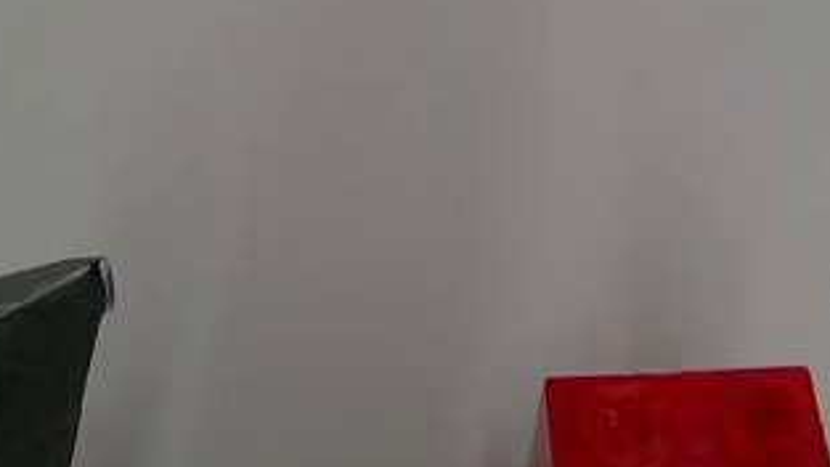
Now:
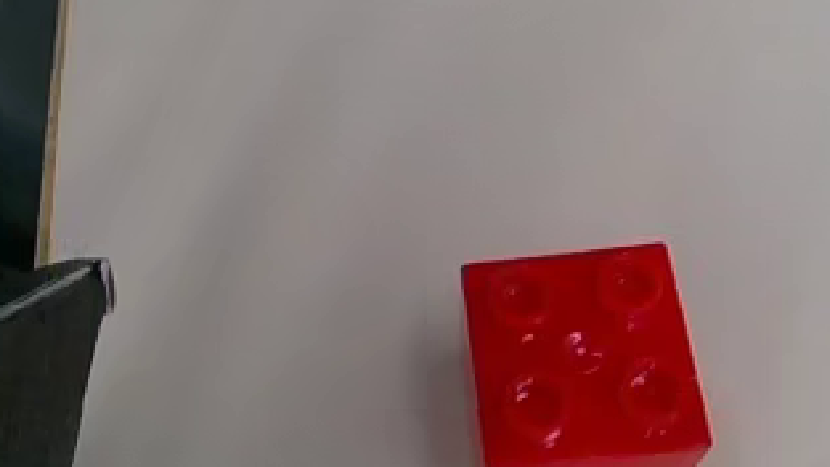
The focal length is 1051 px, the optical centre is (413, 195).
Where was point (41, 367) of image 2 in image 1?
on the gripper
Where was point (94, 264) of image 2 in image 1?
on the gripper
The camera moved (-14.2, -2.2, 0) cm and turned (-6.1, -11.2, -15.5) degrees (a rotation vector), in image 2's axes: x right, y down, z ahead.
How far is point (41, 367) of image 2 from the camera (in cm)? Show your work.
In image 1: it moves with the camera, so can't triangulate
Estimated depth ≈ 8.5 cm
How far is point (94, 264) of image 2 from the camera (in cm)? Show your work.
In image 1: it moves with the camera, so can't triangulate
Estimated depth ≈ 9.9 cm
